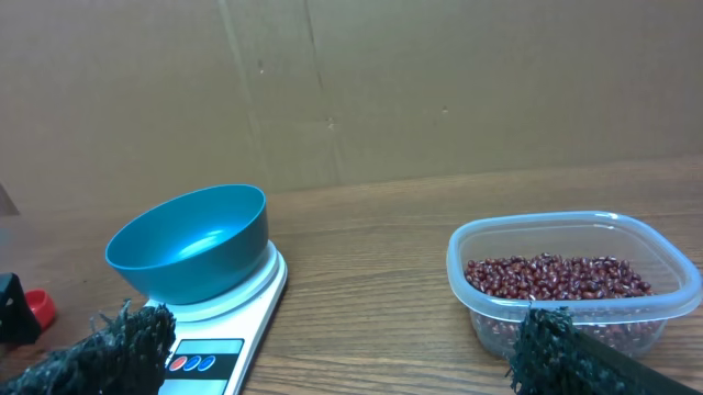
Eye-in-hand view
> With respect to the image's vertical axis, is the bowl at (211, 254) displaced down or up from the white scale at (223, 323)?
up
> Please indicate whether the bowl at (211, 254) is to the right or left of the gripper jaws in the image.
left
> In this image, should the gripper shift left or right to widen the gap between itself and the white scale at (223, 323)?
right
